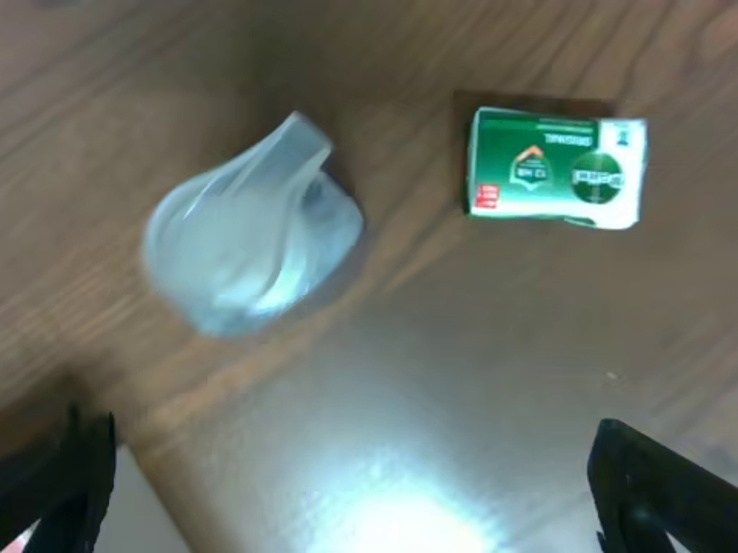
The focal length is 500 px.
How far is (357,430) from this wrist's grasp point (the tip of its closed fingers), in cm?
20.2

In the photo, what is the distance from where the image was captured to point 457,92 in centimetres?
28.3

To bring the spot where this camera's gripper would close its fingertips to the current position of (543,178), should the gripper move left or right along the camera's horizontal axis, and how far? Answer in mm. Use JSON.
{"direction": "right", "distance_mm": 92}

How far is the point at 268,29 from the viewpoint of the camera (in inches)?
11.10

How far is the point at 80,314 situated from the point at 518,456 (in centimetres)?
26.9

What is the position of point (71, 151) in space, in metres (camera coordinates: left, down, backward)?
(0.174, -0.073, -0.283)

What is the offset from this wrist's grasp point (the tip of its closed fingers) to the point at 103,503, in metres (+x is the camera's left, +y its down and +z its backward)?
(0.047, 0.009, 0.002)

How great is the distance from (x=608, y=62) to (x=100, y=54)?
0.953ft

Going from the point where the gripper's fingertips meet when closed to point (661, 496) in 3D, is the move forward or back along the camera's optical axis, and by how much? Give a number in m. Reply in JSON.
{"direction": "back", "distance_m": 0.020}

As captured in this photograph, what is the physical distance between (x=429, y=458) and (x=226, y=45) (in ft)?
0.871

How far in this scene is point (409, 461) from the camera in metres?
0.289

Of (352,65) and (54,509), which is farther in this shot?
(352,65)

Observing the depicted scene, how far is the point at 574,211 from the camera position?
25.9cm

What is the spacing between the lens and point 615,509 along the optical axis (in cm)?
8.8

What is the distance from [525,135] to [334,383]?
16.9 cm

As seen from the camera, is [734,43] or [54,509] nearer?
[54,509]

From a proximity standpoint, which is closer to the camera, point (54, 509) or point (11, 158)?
point (54, 509)

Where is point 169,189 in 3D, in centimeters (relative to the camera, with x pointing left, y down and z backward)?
(11.5, -5.0, -28.4)

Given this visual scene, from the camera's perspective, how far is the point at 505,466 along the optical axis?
0.951 feet

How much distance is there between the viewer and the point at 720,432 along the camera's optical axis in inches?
11.41

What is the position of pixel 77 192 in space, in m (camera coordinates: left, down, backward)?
(0.171, -0.049, -0.284)

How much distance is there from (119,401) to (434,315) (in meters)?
0.192

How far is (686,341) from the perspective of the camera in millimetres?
288

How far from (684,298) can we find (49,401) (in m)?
0.374

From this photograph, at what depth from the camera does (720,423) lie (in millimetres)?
290
